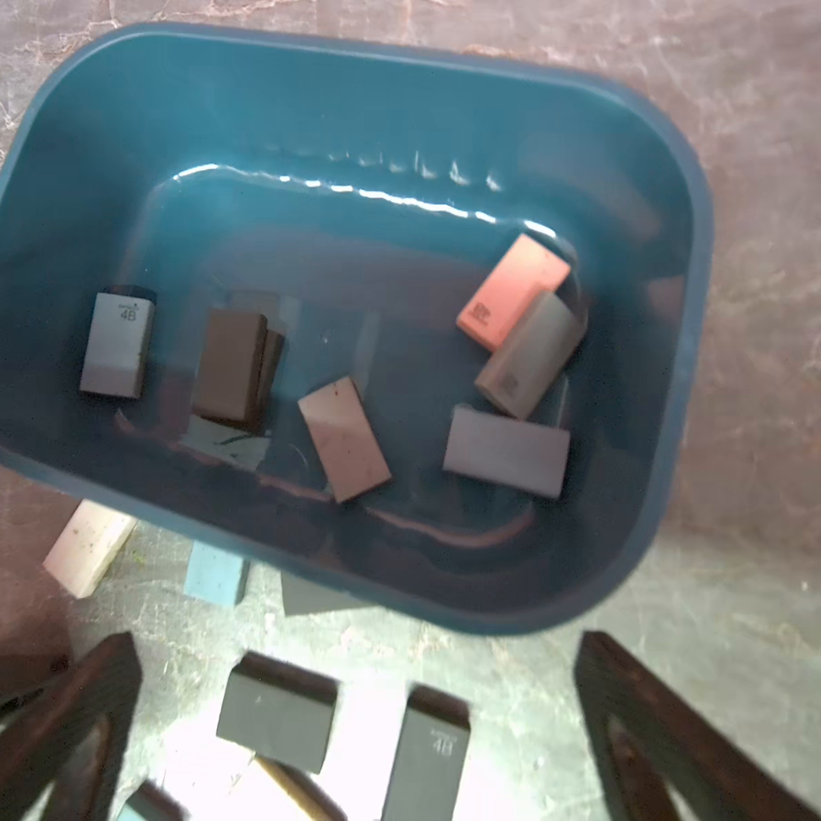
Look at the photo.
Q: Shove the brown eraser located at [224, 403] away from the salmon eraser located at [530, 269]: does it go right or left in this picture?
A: left
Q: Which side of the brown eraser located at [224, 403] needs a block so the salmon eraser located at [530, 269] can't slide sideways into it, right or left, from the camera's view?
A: right
